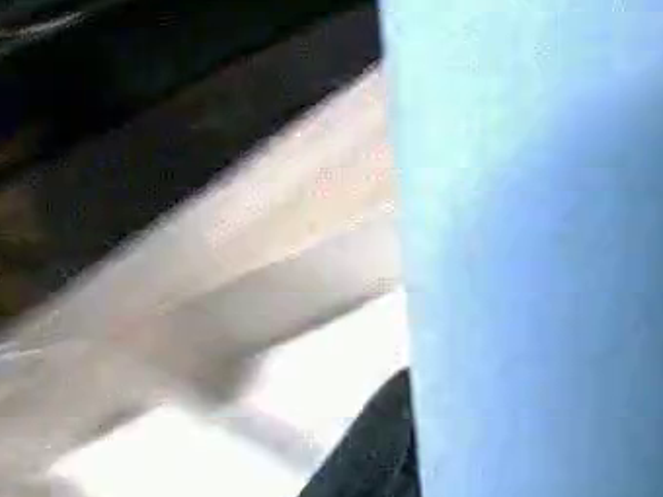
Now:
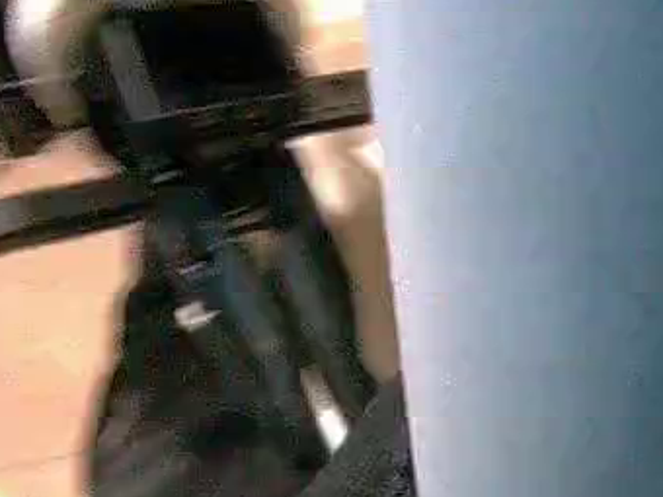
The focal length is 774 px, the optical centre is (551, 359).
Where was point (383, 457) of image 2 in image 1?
on the gripper
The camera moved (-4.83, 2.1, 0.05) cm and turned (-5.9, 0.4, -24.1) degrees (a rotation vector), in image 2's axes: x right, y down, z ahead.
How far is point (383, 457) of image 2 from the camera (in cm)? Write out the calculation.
Same point in image 1: it moves with the camera, so can't triangulate
Depth ~ 8.3 cm
